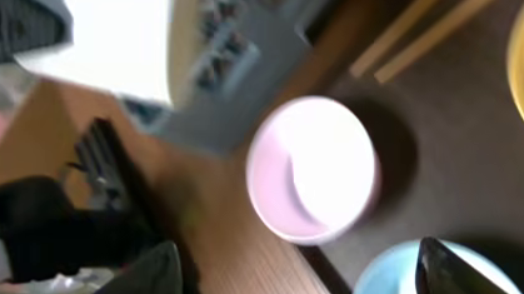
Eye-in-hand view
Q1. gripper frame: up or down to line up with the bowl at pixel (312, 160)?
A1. down

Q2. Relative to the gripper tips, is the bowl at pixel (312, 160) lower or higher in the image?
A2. higher

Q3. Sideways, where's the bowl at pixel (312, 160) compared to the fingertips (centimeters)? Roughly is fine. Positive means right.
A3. 2

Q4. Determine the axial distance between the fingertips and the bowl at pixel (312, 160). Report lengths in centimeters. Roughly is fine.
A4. 26

